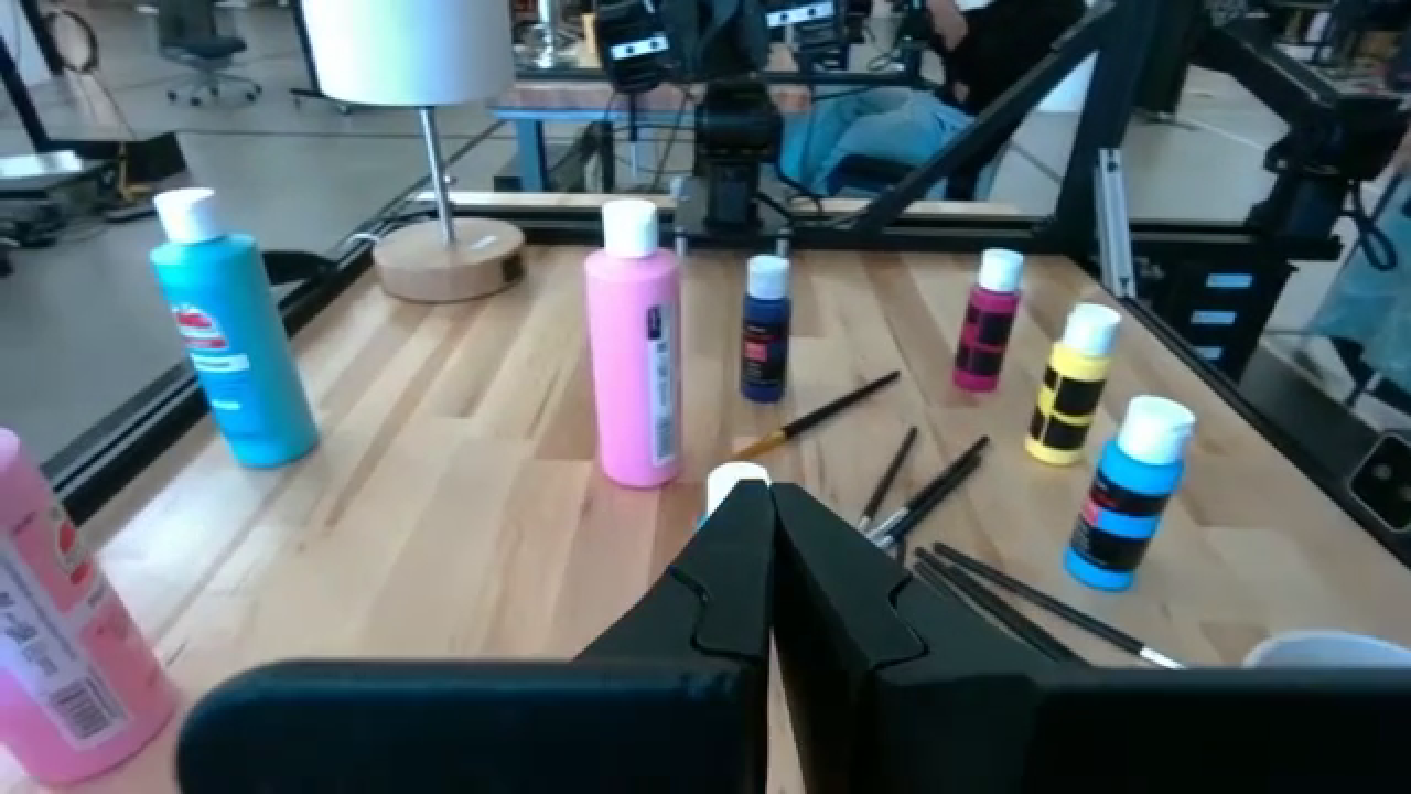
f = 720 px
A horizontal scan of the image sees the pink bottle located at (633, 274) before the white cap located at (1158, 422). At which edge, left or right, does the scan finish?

Right.

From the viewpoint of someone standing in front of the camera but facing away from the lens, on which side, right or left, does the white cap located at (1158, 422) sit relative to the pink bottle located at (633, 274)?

Right.

